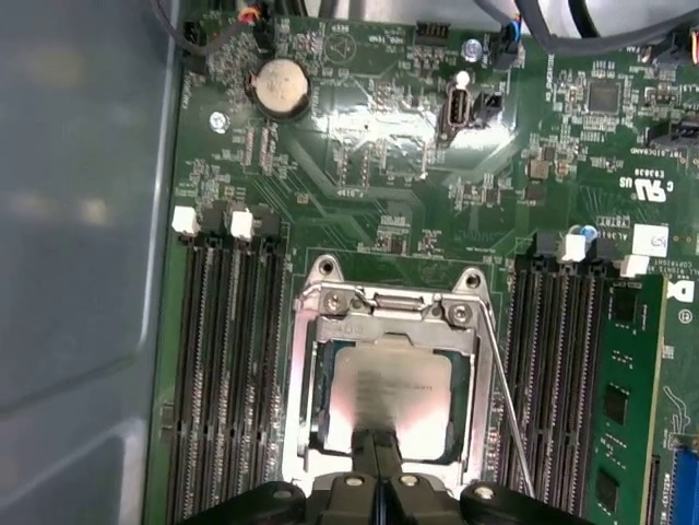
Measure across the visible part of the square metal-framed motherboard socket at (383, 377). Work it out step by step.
Real size: about 7.6 cm
Edges: (290, 371), (490, 386)
Size in the image = sqrt((490 - 290)^2 + (386 - 371)^2) = 201 px
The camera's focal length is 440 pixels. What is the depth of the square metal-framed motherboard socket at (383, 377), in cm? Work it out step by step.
Depth = focal length * real size / size in the image = 440 * 7.6 / 201 = 16.6 cm
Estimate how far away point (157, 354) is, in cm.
16.5
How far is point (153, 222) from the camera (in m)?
0.160
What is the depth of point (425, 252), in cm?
16.5
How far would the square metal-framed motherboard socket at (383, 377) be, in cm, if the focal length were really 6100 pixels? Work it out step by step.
Depth = focal length * real size / size in the image = 6100 * 7.6 / 201 = 230.6 cm
